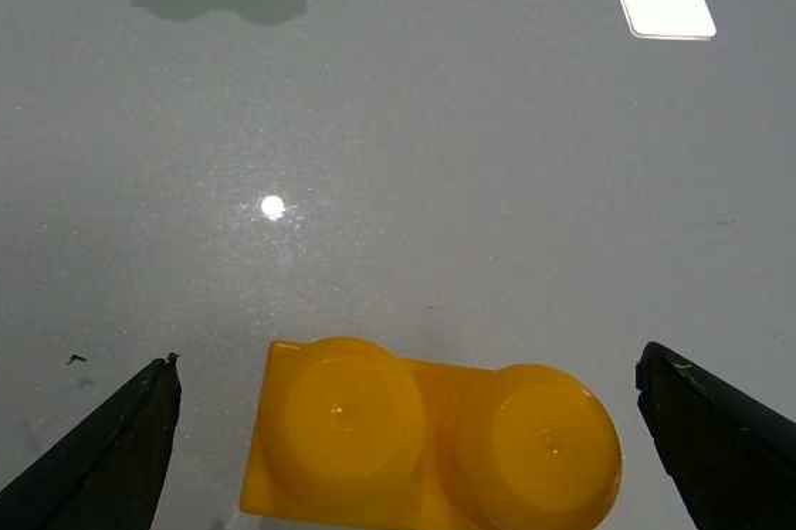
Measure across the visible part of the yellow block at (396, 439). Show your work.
Real span ≈ 5.6 cm
Edge pixels: (256, 420), (622, 471)
Apparent span = √((622 − 256)² + (471 − 420)²) = 370 px
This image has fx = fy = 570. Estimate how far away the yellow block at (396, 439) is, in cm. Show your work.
Distance from the camera = focal length × real span ÷ apparent span = 570 × 5.6 ÷ 370 = 8.6 cm
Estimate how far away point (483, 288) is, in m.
0.163
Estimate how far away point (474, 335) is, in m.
0.156
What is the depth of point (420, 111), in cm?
19.1
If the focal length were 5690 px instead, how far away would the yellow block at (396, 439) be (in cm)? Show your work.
Distance from the camera = focal length × real span ÷ apparent span = 5690 × 5.6 ÷ 370 = 86.1 cm
